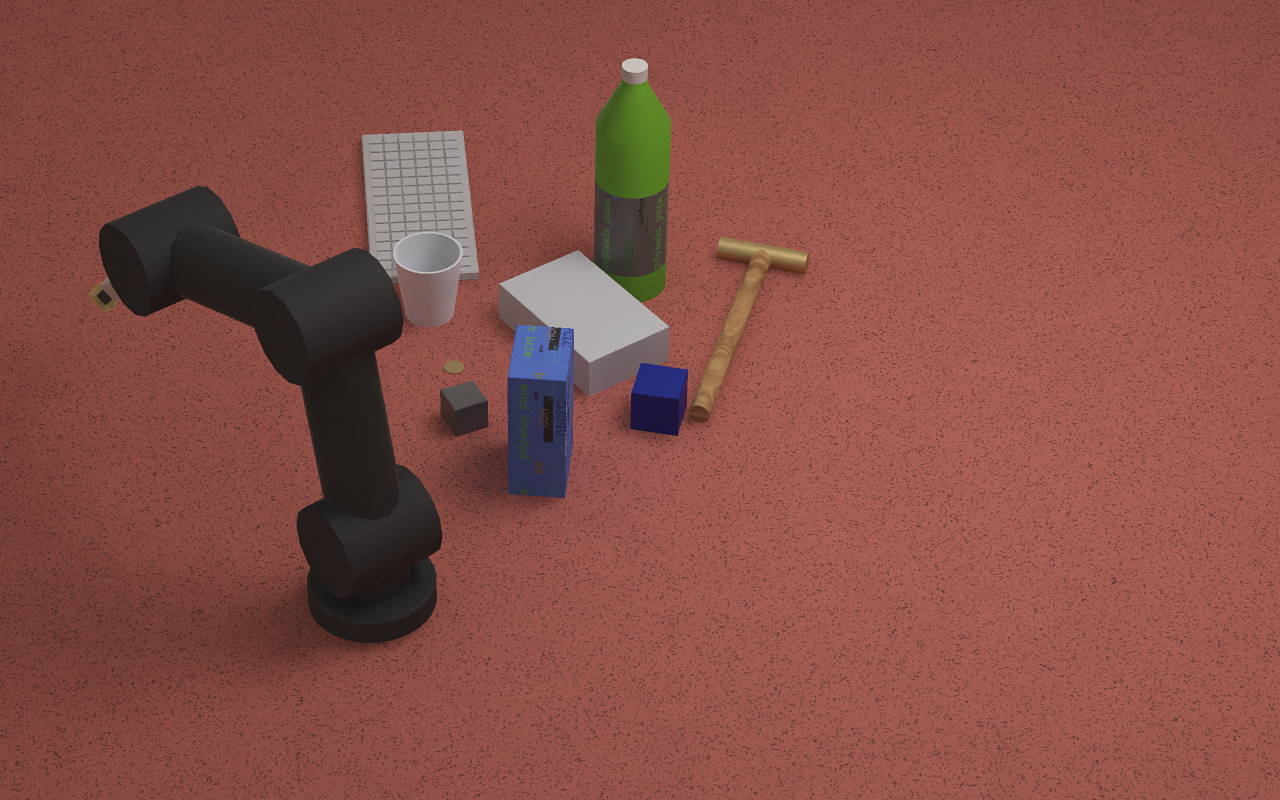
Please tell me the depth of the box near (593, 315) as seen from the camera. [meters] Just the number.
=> 3.52
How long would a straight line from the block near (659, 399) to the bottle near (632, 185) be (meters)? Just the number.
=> 0.27
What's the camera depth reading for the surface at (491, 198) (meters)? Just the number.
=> 3.78
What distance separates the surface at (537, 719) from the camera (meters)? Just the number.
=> 3.09
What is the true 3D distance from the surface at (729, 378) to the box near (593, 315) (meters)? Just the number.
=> 0.17
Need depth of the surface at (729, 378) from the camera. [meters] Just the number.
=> 3.52
